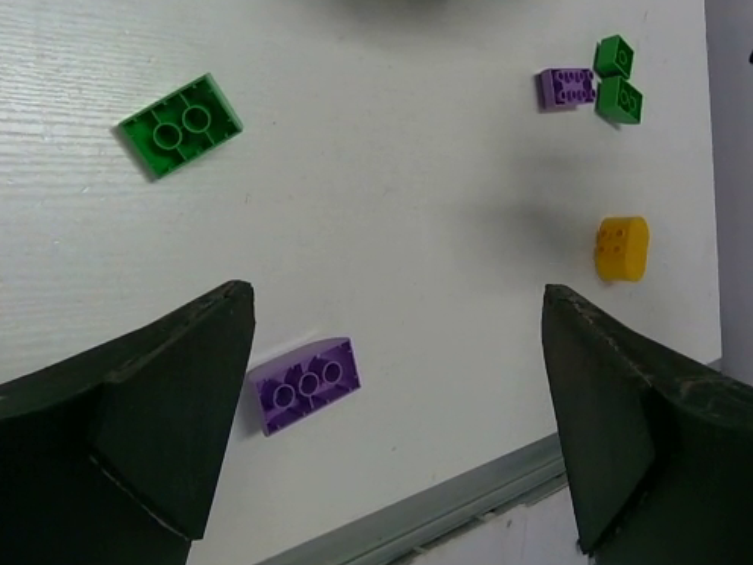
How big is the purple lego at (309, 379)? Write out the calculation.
True size ≈ 6.0 cm
Edges: (260, 402), (354, 360)
Apparent size = √((354 - 260)² + (402 - 360)²) = 103 px
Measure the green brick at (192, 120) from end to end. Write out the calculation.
True size ≈ 4.9 cm
Edges: (137, 151), (226, 102)
Apparent size = √((226 - 137)² + (151 - 102)²) = 102 px
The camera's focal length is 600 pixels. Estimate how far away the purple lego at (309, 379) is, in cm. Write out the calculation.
Distance from the camera = focal length × true size / apparent size = 600 × 6.0 / 103 = 35.0 cm
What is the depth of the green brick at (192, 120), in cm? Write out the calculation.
Distance from the camera = focal length × true size / apparent size = 600 × 4.9 / 102 = 28.8 cm
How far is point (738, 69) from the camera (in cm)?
79.3
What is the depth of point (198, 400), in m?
0.113
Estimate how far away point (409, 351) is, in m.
0.407
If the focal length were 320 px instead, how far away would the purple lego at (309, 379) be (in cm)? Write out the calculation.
Distance from the camera = focal length × true size / apparent size = 320 × 6.0 / 103 = 18.6 cm
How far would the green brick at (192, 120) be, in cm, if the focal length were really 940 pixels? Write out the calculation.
Distance from the camera = focal length × true size / apparent size = 940 × 4.9 / 102 = 45.2 cm
